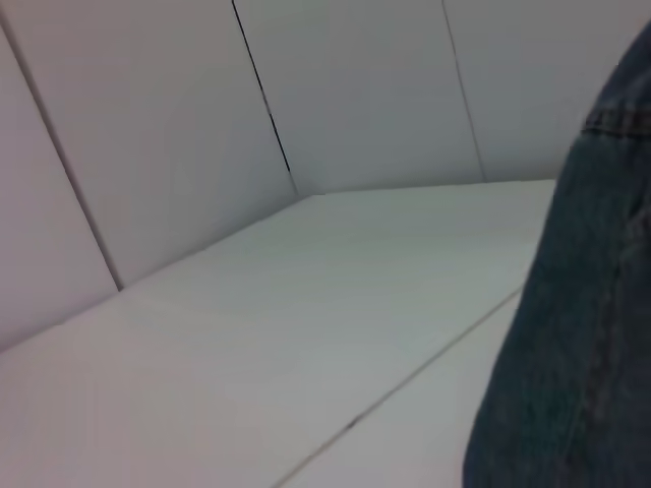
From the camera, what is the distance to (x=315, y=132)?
102.2cm

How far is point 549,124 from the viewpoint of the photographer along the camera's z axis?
74.0 centimetres

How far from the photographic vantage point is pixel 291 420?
42.3 centimetres

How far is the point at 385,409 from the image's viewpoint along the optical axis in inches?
15.77

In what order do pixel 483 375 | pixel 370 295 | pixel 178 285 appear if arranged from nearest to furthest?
pixel 483 375 → pixel 370 295 → pixel 178 285

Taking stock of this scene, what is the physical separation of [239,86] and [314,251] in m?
0.361

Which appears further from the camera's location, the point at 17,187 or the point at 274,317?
the point at 17,187

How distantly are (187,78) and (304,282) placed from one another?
0.420m

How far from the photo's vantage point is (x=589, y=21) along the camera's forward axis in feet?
2.157

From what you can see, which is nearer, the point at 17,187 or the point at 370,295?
the point at 370,295

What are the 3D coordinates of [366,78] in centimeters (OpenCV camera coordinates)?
(6.9, -24.5, 90.2)

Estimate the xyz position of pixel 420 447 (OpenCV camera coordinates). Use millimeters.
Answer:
(58, 114, 354)

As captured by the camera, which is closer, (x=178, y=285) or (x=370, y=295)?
(x=370, y=295)

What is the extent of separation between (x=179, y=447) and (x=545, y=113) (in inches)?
22.03

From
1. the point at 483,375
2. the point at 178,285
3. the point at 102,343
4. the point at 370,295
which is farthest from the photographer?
the point at 178,285

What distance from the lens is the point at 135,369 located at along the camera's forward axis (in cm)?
59.5

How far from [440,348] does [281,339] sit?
0.530 feet

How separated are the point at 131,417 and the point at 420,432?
252 mm

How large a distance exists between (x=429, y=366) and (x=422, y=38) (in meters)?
0.520

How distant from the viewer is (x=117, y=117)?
2.813 feet

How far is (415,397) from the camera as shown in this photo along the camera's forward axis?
1.324ft

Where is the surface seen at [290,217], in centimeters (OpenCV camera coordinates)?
(-4.6, -4.8, 99.5)

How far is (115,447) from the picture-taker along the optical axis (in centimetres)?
46.2
